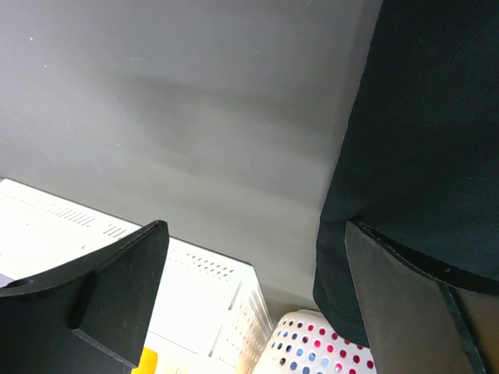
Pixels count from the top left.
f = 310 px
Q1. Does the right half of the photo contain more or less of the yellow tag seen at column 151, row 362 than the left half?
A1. less

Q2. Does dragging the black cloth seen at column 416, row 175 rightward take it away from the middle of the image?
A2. yes

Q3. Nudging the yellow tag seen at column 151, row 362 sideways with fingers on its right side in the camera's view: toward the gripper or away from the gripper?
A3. away from the gripper

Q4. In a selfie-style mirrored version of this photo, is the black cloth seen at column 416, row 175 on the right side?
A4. no

